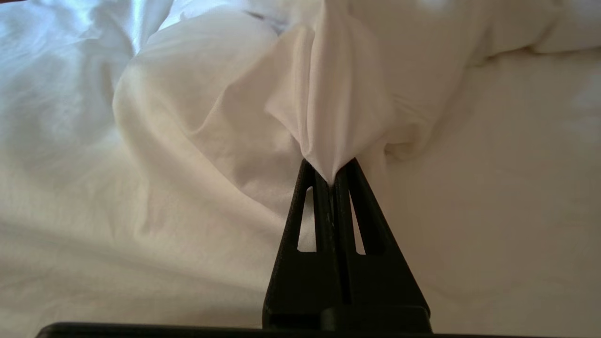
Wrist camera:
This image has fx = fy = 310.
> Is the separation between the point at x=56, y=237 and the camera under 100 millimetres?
nope
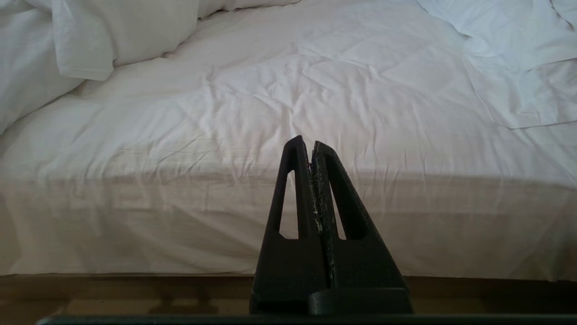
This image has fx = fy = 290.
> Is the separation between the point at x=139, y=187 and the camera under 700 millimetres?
yep
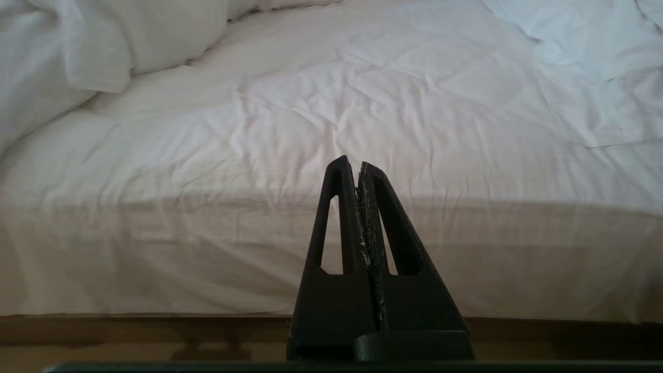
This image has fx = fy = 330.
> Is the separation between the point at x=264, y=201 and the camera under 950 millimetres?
yep
